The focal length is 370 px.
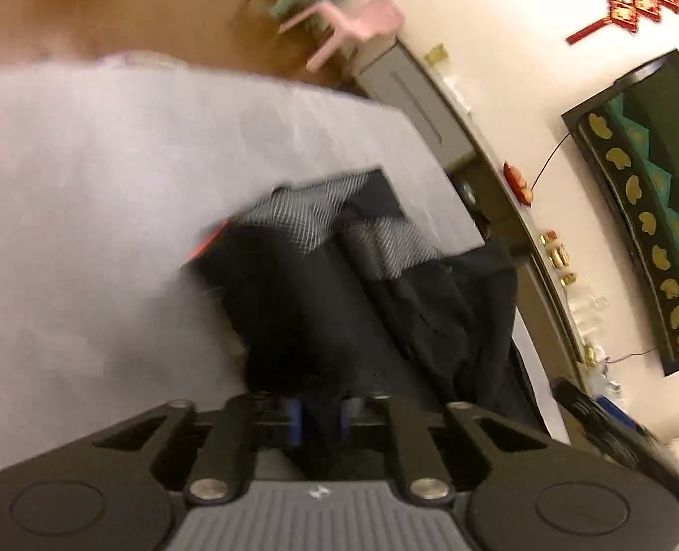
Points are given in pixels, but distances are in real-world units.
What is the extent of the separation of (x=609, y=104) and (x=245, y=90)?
5.774 feet

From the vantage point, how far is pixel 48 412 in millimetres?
100

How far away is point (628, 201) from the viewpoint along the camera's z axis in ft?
4.35

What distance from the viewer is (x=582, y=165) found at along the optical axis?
1.49 m

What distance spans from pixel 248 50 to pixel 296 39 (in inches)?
22.64

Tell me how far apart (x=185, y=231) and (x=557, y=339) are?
162.8 centimetres

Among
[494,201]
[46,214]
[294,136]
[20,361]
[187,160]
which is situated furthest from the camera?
[494,201]

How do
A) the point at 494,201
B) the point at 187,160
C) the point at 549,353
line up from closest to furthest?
the point at 187,160, the point at 549,353, the point at 494,201

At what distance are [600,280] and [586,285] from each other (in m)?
0.08

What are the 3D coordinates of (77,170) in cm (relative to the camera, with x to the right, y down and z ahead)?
(-12.9, -5.4, 14.7)

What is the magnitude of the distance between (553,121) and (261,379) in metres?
1.91

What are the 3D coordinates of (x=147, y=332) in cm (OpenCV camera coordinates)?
(-8.3, 2.4, 14.6)

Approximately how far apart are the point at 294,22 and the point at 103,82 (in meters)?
1.94

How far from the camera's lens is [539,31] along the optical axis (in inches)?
54.40

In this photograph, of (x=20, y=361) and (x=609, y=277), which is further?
(x=609, y=277)

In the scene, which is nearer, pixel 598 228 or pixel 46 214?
pixel 46 214

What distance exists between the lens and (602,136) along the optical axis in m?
1.31

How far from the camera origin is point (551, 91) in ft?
4.80

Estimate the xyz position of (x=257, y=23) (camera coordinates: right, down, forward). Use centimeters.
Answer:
(-40.1, -130.9, 157.1)

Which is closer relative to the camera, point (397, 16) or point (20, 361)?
point (20, 361)

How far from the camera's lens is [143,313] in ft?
0.49

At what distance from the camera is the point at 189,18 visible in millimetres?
1177

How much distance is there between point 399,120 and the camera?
0.57m
